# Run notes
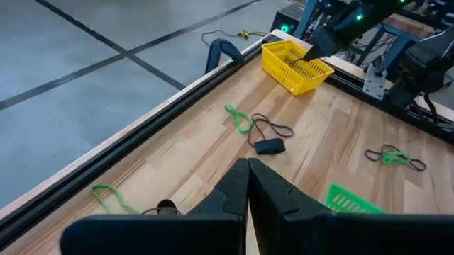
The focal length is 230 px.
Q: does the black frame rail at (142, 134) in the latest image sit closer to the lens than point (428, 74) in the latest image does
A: yes
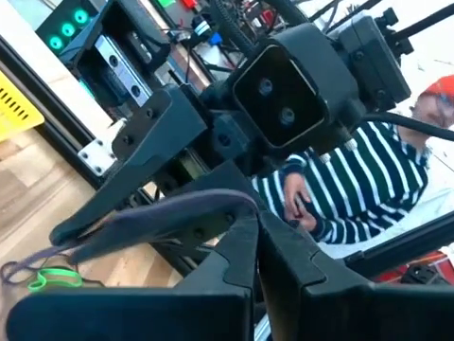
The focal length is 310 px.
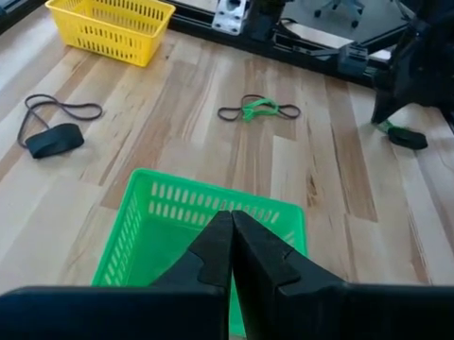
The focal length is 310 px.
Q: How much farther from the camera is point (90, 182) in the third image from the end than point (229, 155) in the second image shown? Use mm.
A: 141 millimetres
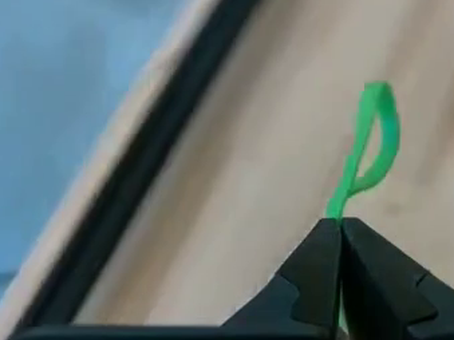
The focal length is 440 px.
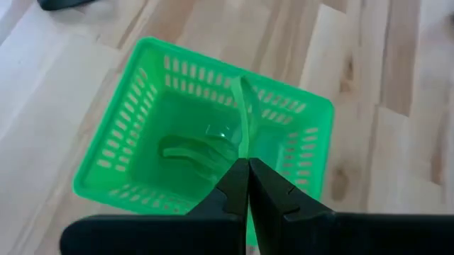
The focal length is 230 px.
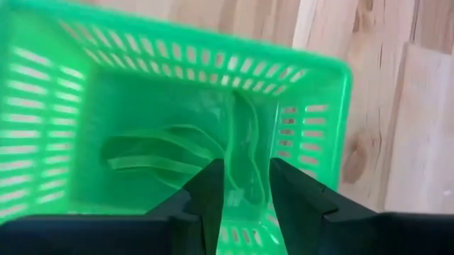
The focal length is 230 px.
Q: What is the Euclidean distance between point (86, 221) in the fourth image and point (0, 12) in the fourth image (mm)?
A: 1381 millimetres
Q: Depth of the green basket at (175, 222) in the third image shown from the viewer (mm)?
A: 291 millimetres
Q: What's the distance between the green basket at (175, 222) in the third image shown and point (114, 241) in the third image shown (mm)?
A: 85 millimetres
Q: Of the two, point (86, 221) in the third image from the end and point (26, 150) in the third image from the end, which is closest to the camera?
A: point (86, 221) in the third image from the end
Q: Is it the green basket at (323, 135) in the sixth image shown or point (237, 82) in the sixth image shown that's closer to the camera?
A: the green basket at (323, 135) in the sixth image shown
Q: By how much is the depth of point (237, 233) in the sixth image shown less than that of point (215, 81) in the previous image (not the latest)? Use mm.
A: 41 millimetres
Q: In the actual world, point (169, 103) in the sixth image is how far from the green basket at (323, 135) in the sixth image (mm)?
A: 93 millimetres
